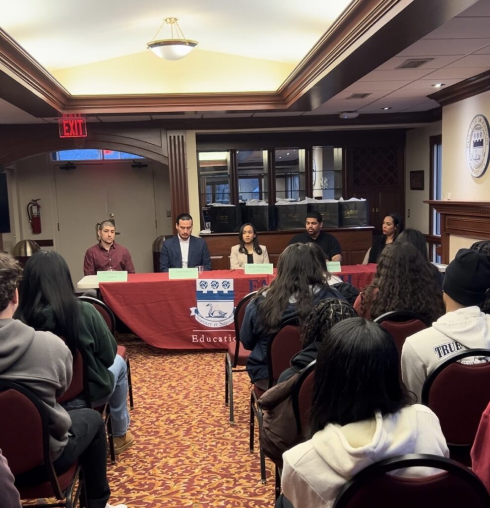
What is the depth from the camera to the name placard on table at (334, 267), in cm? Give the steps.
Opposite edges: (326, 267), (341, 267)
Actual span across the view ~ 12.4 cm
Span in the image = 341 - 326 = 15 px
Focal length ~ 500 px
Depth = focal length * actual span / span in the image = 500 * 12.4 / 15 = 413.3 cm
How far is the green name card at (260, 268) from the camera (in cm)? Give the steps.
Opposite edges: (244, 268), (273, 268)
Actual span across the view ~ 25.8 cm
Span in the image = 273 - 244 = 29 px
Depth = focal length * actual span / span in the image = 500 * 25.8 / 29 = 444.8 cm
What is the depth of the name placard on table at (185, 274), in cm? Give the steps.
Opposite edges: (168, 274), (199, 273)
Actual span across the view ~ 27.3 cm
Span in the image = sqrt((199 - 168)**2 + (274 - 273)**2) = 31 px
Depth = focal length * actual span / span in the image = 500 * 27.3 / 31 = 440.3 cm
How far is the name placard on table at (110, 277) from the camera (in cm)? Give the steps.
Opposite edges: (96, 276), (127, 276)
Actual span across the view ~ 26.4 cm
Span in the image = 127 - 96 = 31 px
Depth = focal length * actual span / span in the image = 500 * 26.4 / 31 = 425.8 cm
